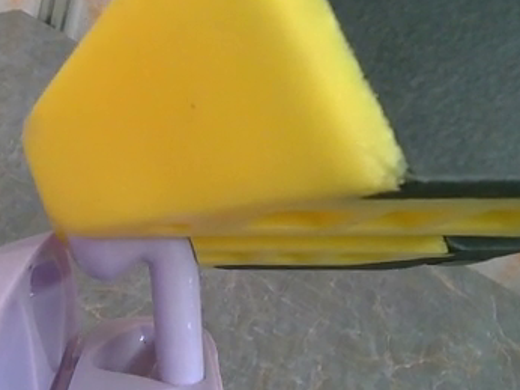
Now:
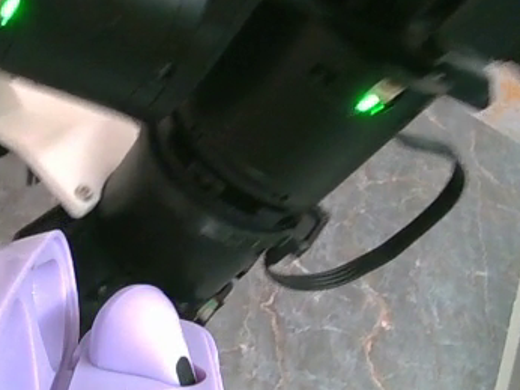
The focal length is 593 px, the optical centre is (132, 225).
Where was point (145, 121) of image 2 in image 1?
moved
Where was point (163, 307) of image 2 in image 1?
moved
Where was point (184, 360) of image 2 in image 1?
moved
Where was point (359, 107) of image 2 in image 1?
moved
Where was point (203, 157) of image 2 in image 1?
moved
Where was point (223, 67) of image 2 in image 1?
moved
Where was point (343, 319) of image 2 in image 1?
out of view
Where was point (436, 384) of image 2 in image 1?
out of view
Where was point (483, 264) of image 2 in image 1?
out of view
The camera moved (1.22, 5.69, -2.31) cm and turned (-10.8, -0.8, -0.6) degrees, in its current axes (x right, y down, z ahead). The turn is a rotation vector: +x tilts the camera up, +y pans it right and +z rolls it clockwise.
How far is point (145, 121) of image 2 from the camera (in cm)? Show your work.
Same point in image 1: it moved, so can't triangulate
Estimated depth ≈ 14.2 cm
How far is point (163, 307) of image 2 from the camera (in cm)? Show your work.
Same point in image 1: it moved, so can't triangulate
Estimated depth ≈ 8.4 cm
